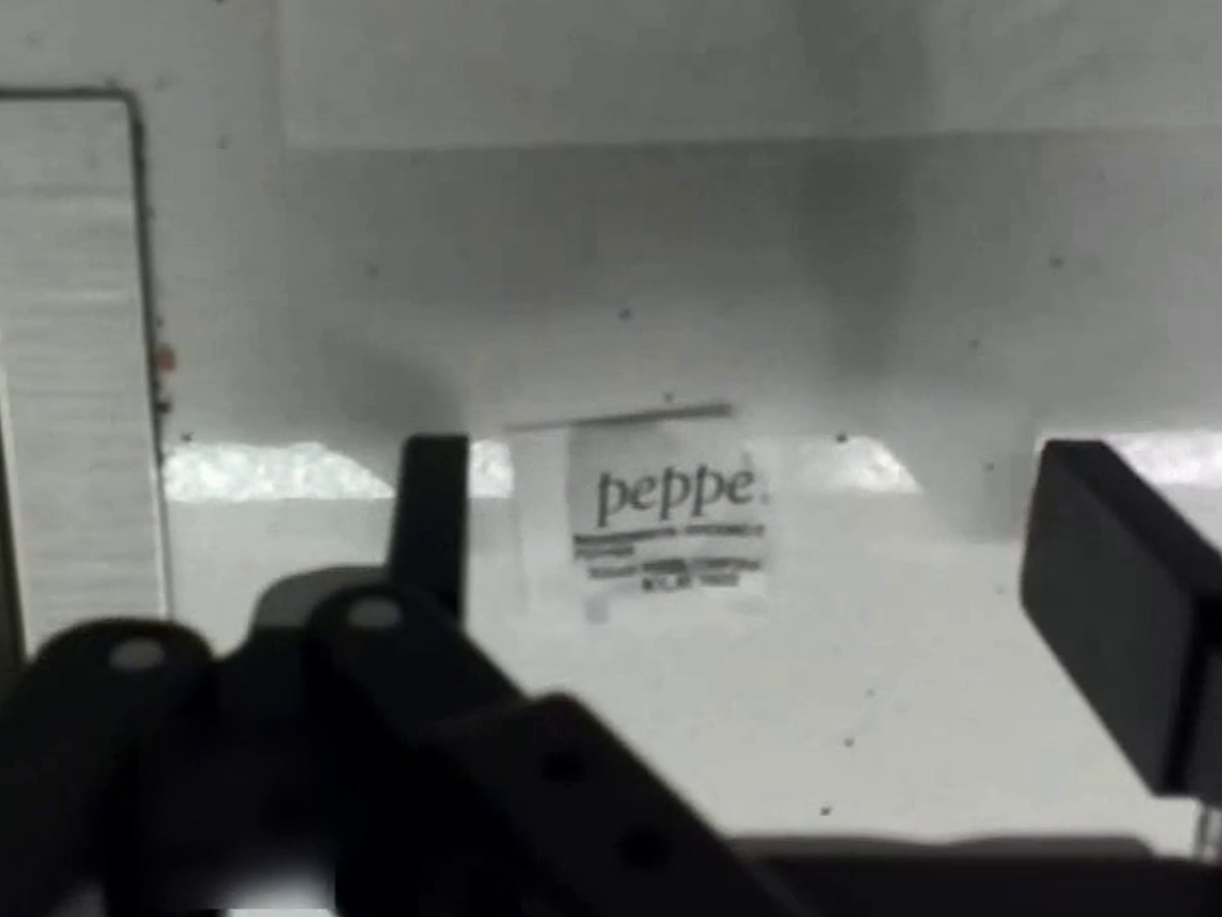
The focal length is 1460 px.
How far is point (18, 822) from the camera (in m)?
0.10
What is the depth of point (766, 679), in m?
0.18
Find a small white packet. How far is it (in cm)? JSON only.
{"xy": [641, 491], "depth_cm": 17.2}
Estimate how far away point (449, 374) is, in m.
0.17
